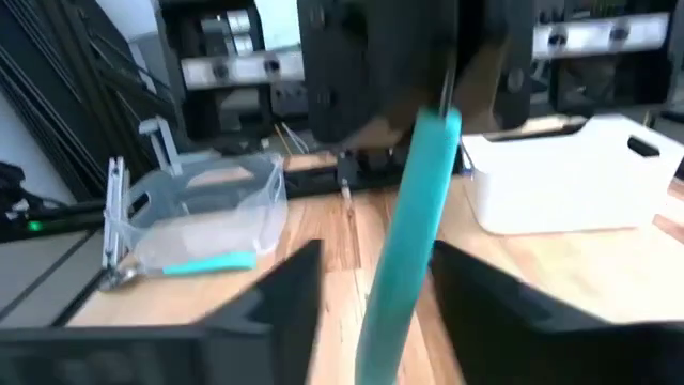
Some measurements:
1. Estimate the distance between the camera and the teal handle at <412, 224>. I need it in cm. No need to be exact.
Roughly 7 cm.
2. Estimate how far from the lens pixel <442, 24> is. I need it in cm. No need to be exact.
I'd estimate 6 cm.
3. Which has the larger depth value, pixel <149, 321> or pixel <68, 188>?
It would be pixel <68, 188>.
